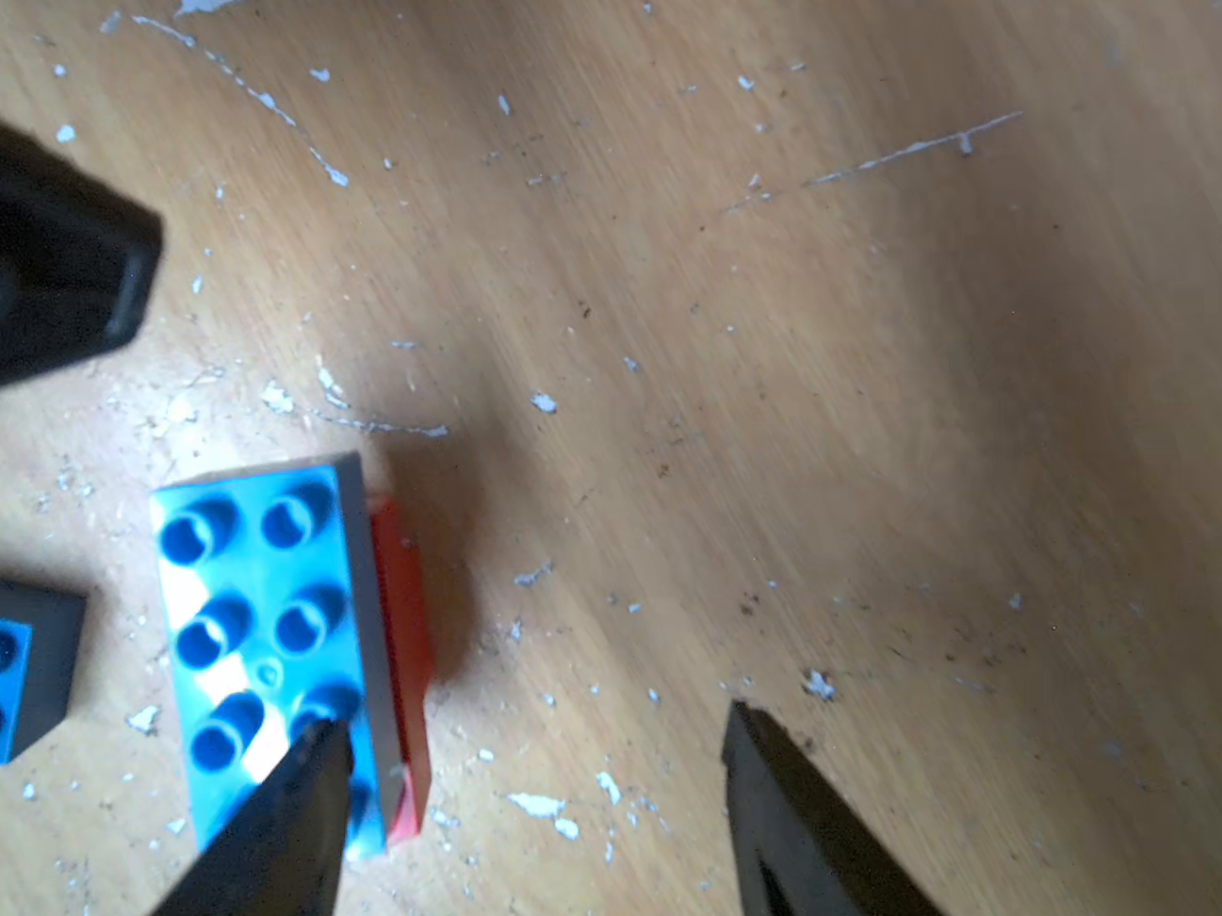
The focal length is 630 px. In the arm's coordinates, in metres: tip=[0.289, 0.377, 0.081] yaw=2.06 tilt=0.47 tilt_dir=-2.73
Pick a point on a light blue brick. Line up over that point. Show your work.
Light blue brick: pixel (261, 613)
Spot straight below the gripper: (511, 598)
Gap right in the image ≈ -0.046 m
Gap up in the image ≈ 0.013 m, ignoring height (the point only appears below the landing spot because of the viewpoint)
Image right, in the arm's axes = (cos(yaw), sin(yaw)) = (cos(2.06), sin(2.06)) = (-0.470, 0.883)
Image up, in the arm's axes = (-sin(yaw), cos(yaw)) = (-0.883, -0.470)
Move = gap right · image right + gap up · image up = -0.046 · (-0.470, 0.883) + 0.013 · (-0.883, -0.470) = (0.010, -0.047) m
Target = tip + move = (0.289, 0.377) + (0.010, -0.047) = (0.299, 0.330) m
Distance to move = √(0.010² + (-0.047)²) = 0.048 m
Lined up before moving (within 0.02 m)? 0.048 ≥ 0.02, so no
